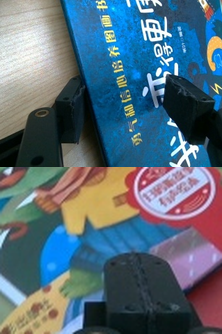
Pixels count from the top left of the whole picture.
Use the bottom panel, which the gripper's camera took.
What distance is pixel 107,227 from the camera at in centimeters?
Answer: 12.8 cm.
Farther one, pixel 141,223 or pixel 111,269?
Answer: Pixel 141,223.
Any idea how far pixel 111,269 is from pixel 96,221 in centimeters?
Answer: 4.4 cm.
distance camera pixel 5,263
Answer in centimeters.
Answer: 12.5 cm.
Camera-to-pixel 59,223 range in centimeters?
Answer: 13.1 cm.
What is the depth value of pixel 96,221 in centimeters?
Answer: 13.0 cm.
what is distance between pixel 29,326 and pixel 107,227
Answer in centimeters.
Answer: 4.4 cm.
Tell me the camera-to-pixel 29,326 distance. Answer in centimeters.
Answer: 11.2 cm.
